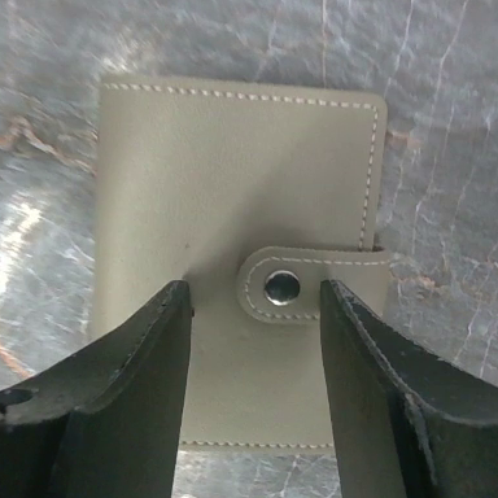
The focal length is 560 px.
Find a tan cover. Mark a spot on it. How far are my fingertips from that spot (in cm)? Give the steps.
Where the fingertips would meet: pixel (256, 292), depth ≈ 14.9 cm
Tan cover: pixel (241, 164), depth ≈ 15.2 cm
Ahead = object depth − fingertip depth = 15.2 − 14.9 = 0.3 cm
Right of the fingertips ≈ -0.4 cm
Down from the fingertips ≈ -3.4 cm
Distance = √(ahead² + right² + down²) = √(0.3² + (-0.4)² + (-3.4)²) = 3.4 cm
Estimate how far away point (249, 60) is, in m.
0.16
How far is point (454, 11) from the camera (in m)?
0.16
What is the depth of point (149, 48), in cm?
15.9
